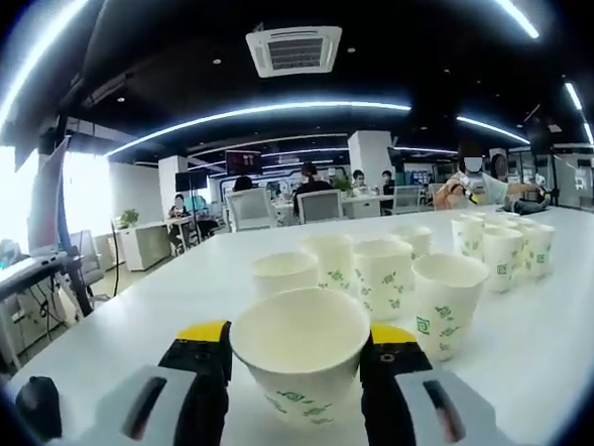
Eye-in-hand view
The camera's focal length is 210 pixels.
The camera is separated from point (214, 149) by 539cm.
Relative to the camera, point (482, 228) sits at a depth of 27cm.
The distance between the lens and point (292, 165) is 560cm.
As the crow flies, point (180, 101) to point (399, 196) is 382cm.
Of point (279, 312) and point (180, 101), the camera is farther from point (180, 101).
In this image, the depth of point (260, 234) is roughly 89cm.
